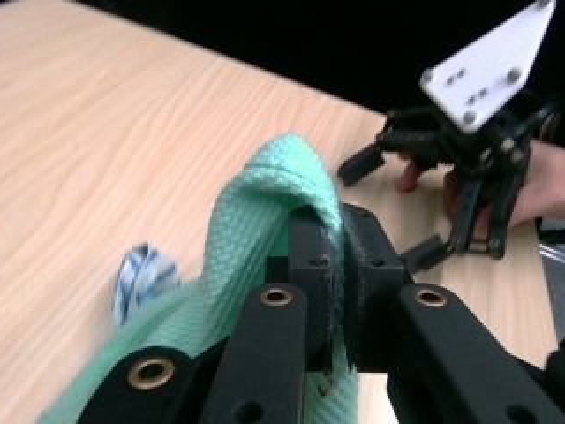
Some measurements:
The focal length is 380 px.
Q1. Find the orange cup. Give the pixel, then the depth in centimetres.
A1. This photo doesn't show any orange cup.

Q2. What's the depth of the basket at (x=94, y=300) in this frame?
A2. I don't see the basket anywhere in the frame.

Q3. Where in the image can you see the green cloth?
A3. (x=274, y=212)

